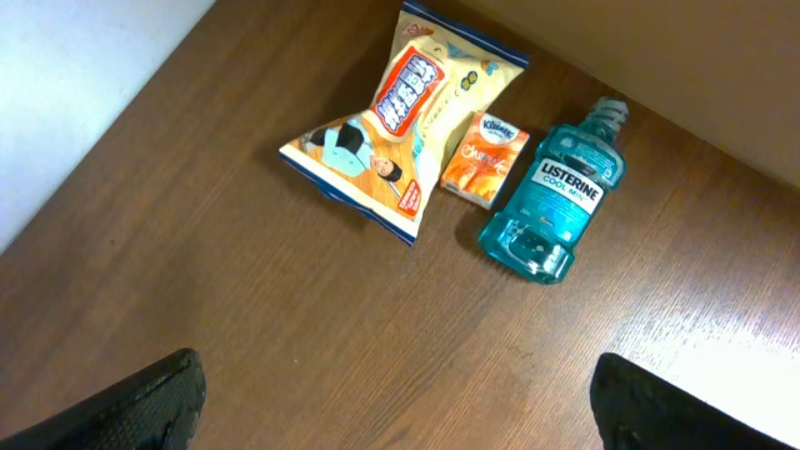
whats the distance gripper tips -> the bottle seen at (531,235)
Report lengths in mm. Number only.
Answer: 273
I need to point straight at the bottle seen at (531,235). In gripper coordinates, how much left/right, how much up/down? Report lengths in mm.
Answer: 113 to the right; 80 down
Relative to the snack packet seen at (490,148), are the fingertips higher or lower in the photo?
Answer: lower
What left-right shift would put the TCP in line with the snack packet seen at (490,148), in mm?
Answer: 83 to the right
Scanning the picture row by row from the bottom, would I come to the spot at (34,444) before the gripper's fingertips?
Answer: yes
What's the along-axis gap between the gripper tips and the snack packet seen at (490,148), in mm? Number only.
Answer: 288
